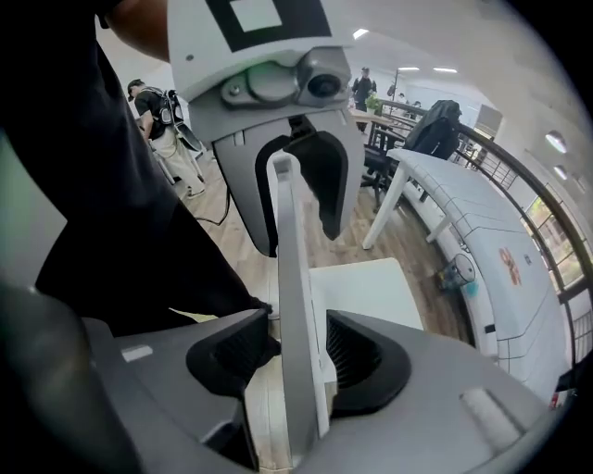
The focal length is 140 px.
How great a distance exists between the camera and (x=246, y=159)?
8.9 centimetres

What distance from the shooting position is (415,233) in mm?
1107

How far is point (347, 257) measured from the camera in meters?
1.015

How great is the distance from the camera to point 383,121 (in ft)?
3.918

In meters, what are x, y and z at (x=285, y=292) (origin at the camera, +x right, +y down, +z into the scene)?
(-0.007, 0.033, 0.085)

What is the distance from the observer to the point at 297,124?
0.319 feet

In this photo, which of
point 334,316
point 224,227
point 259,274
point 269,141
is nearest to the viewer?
point 334,316

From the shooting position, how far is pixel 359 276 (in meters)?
0.498

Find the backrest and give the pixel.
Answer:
(289, 279)

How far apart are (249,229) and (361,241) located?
1142 millimetres

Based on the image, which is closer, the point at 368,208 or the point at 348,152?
the point at 348,152

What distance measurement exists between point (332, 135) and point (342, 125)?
0.014 m

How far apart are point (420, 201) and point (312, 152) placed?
6.070 feet

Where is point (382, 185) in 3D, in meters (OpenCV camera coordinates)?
(0.929, -0.589, 1.326)

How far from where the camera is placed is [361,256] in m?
1.010

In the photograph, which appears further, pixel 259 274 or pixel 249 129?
pixel 259 274

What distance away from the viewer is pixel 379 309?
0.416 m

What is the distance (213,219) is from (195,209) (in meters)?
0.412
